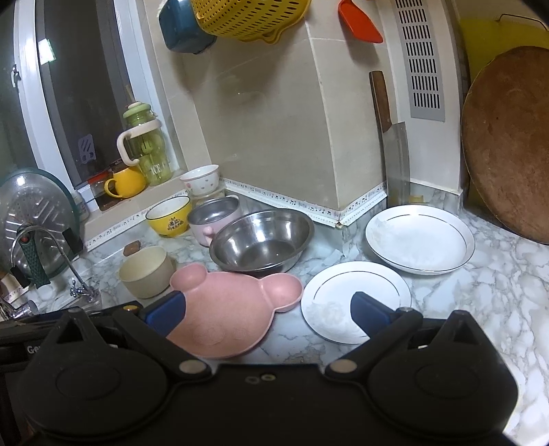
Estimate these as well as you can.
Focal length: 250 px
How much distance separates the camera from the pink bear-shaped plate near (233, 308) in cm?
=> About 38.4 cm.
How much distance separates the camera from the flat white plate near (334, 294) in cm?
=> About 36.7 cm.
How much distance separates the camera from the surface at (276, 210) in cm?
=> About 52.1 cm.
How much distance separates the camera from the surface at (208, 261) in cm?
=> About 52.1 cm.
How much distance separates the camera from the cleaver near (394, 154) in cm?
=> About 45.3 cm.
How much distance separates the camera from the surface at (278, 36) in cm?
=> About 31.5 cm.
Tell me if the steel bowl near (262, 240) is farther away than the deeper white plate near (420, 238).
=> Yes.
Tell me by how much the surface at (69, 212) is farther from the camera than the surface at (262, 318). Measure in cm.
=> About 17.4 cm.
